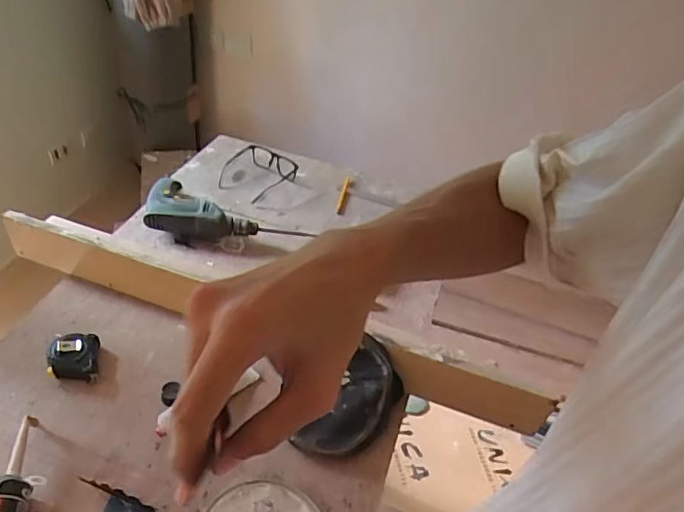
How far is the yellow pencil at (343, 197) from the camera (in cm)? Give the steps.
Opposite edges: (349, 176), (337, 214)
True size across the view ≈ 8.6 cm
Apparent size = √((349 − 337)² + (214 − 176)²) = 40 px
Focal length ≈ 530 px
Distance from the camera = focal length × true size ÷ apparent size = 530 × 8.6 ÷ 40 = 114.0 cm
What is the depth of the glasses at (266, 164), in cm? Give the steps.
Opposite edges: (234, 153), (294, 181)
True size across the view ≈ 14.4 cm
Apparent size = √((294 − 234)² + (181 − 153)²) = 66 px
Distance from the camera = focal length × true size ÷ apparent size = 530 × 14.4 ÷ 66 = 115.6 cm
